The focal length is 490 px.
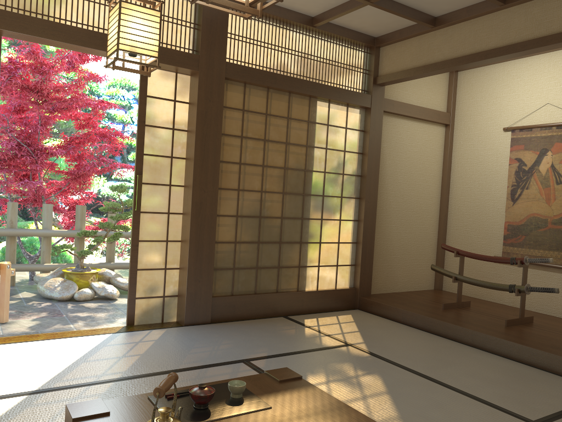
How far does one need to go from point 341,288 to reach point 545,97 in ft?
9.80

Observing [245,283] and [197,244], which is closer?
[197,244]

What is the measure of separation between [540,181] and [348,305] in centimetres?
244

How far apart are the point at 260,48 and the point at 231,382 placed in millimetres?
3466

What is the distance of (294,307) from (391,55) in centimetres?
286

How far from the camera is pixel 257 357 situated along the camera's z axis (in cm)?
354

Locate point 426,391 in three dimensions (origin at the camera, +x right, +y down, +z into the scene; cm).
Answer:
(92, 115, 309)

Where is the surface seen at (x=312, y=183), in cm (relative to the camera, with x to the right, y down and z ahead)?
(32, -29, 508)

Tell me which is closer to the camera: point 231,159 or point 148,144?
point 148,144

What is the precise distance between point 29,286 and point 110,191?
4.26 metres

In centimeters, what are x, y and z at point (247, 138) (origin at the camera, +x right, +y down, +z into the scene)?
(-32, -69, 462)

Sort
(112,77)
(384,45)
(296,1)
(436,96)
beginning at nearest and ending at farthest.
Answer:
1. (296,1)
2. (384,45)
3. (436,96)
4. (112,77)

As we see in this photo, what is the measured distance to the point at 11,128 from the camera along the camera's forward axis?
603cm

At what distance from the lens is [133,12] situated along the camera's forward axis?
2.47 m

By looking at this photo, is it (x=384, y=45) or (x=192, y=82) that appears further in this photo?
(x=384, y=45)

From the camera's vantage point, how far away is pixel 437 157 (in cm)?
611

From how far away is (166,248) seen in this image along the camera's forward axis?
171 inches

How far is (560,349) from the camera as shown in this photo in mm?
3781

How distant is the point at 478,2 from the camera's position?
4.28 metres

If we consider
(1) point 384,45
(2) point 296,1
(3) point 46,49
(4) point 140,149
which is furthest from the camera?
(3) point 46,49

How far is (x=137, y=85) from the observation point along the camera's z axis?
33.4ft

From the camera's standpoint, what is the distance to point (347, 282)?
17.8 feet

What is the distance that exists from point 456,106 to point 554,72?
3.99ft
